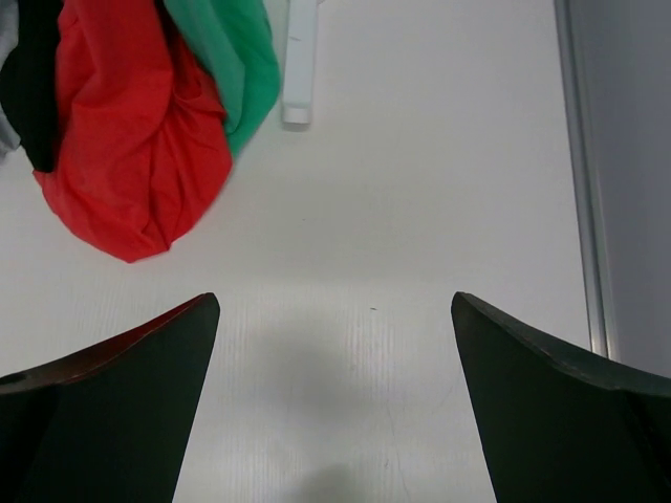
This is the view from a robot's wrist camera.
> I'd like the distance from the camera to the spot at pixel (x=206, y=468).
The camera is 0.358 m from the spot at pixel (x=206, y=468).
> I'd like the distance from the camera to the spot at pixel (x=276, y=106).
The camera is 0.433 m from the spot at pixel (x=276, y=106).
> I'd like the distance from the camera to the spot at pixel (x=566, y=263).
The camera is 0.426 m from the spot at pixel (x=566, y=263).
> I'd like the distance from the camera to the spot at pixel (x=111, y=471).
The camera is 0.083 m from the spot at pixel (x=111, y=471).
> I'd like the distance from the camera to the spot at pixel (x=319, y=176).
The camera is 0.422 m from the spot at pixel (x=319, y=176).
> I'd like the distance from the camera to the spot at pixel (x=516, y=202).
The camera is 0.435 m from the spot at pixel (x=516, y=202).
